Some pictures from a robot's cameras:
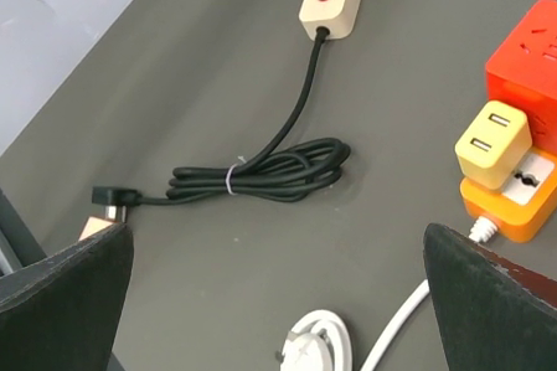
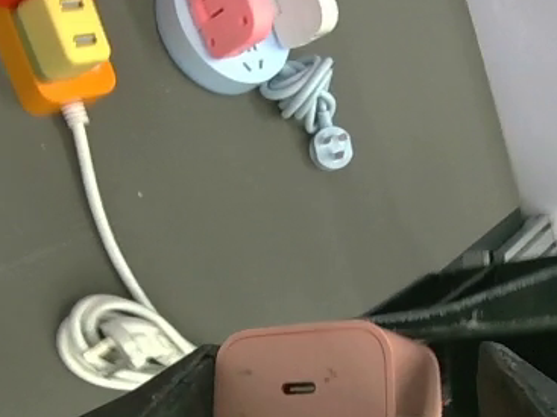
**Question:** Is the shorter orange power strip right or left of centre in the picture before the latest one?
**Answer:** Right.

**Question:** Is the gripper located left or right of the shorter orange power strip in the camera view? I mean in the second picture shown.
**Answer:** Right.

